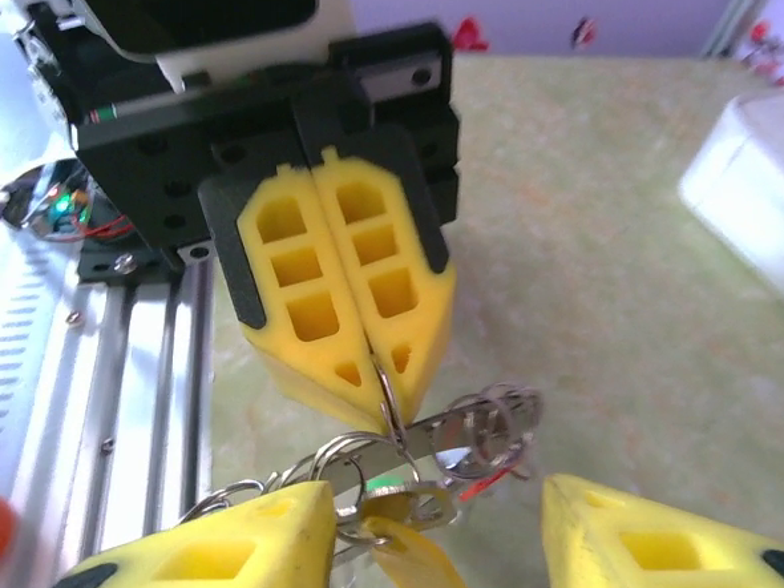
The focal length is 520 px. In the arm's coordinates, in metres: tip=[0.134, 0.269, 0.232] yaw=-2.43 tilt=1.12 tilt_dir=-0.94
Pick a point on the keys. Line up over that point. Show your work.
Keys: pixel (479, 426)
Going straight down, the gripper lands at: (419, 545)
Error right in the image ≈ 0.014 m
Error up in the image ≈ 0.025 m
Image right, in the arm's axes = (cos(yaw), sin(yaw)) = (cos(-2.43), sin(-2.43)) = (-0.757, -0.653)
Image up, in the arm's axes = (-sin(yaw), cos(yaw)) = (0.653, -0.757)
Move = error right × image right + error up × image up = 0.014 × (-0.757, -0.653) + 0.025 × (0.653, -0.757) = (0.006, -0.028) m
Goal = tip + move = (0.134, 0.269) + (0.006, -0.028) = (0.140, 0.241) m
Distance to move = √(0.006² + (-0.028)²) = 0.029 m
Lined up to begin with (within 0.02 m)? 0.029 ≥ 0.02, so no
